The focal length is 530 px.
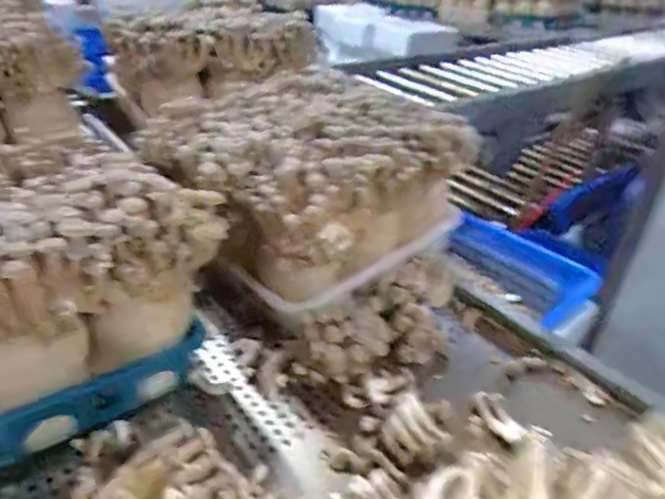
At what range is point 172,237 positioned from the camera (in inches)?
25.89

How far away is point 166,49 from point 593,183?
209.3 cm

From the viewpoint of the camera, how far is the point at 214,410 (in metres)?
0.758

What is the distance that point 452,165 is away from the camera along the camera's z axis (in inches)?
37.00

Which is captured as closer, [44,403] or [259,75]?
[44,403]

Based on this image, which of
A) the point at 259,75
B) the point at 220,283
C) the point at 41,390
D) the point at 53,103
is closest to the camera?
the point at 41,390

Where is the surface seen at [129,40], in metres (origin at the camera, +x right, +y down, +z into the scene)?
(-0.472, -0.486, 1.227)

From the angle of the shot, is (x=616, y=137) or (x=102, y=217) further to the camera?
(x=616, y=137)

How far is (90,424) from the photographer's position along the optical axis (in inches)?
26.80

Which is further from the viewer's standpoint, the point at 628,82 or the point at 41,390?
the point at 628,82

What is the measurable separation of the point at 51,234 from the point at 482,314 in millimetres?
711

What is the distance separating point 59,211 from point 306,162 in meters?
0.330

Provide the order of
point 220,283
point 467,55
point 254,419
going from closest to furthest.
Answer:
point 254,419 → point 220,283 → point 467,55

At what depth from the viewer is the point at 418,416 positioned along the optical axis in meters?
0.704

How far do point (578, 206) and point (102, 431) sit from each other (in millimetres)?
2363

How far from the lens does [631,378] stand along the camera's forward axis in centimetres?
150.2

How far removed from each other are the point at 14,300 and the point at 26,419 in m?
0.175

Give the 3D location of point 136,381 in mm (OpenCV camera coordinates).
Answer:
(-267, 180, 720)

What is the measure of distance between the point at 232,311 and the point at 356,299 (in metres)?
0.220

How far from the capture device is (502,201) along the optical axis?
8.442 feet

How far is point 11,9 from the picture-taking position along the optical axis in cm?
100.3

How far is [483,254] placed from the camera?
1647 millimetres

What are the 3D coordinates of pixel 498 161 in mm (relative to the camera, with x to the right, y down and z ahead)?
(750, -397, 2385)
